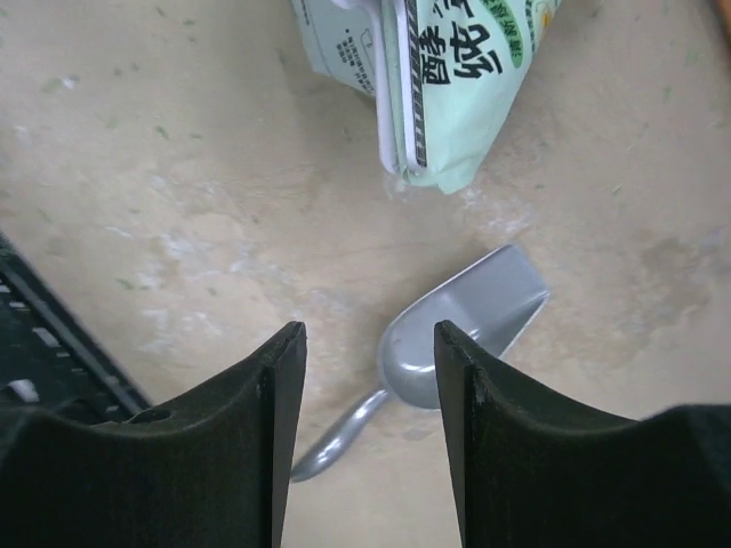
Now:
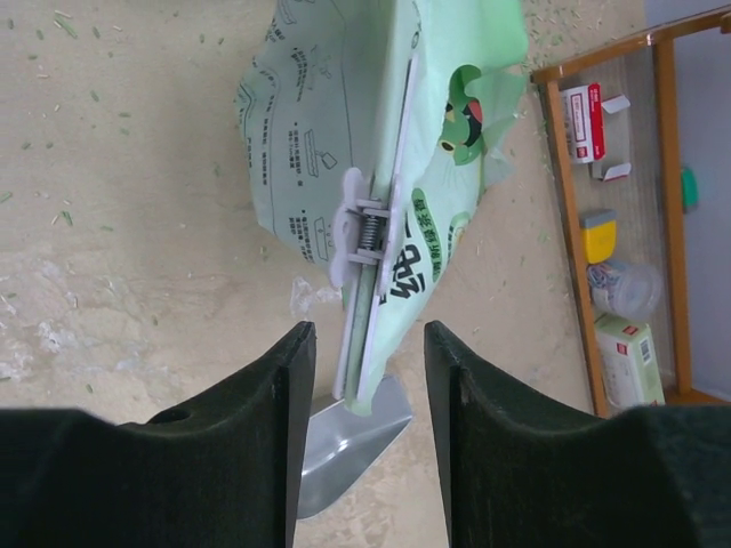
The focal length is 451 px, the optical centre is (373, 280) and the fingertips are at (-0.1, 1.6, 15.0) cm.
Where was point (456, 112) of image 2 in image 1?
out of view
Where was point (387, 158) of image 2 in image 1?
out of view
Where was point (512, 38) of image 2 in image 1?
out of view
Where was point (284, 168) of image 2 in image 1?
out of view
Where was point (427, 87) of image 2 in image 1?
out of view
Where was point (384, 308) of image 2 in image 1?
[447, 90]
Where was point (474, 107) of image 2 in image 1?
out of view
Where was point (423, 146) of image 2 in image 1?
out of view
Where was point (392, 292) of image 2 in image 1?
[456, 74]
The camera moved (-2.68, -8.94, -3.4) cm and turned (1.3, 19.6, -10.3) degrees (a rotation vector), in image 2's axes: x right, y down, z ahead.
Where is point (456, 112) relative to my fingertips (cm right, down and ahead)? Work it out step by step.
Match in image 1: out of view, so can't triangulate
Depth by eye ≈ 27.6 cm
Right of the camera = (x - centre x) · depth / focal length = (456 - 373) · 27.6 / 451 = 5.1 cm
Down from the camera = (y - centre y) · depth / focal length = (112 - 280) · 27.6 / 451 = -10.3 cm
Offset = (right, down, depth) - fingertips = (5.1, -10.3, 27.6) - (-0.1, 1.6, 15.0) = (5.2, -11.9, 12.6) cm
Between the fingers? no
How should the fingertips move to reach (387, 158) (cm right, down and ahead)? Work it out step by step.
Match in image 1: out of view, so can't triangulate
Depth by eye ≈ 17.8 cm
Right of the camera = (x - centre x) · depth / focal length = (387 - 373) · 17.8 / 451 = 0.6 cm
Down from the camera = (y - centre y) · depth / focal length = (158 - 280) · 17.8 / 451 = -4.8 cm
Offset = (right, down, depth) - fingertips = (0.6, -4.8, 17.8) - (-0.1, 1.6, 15.0) = (0.7, -6.4, 2.8) cm
Between the fingers? no
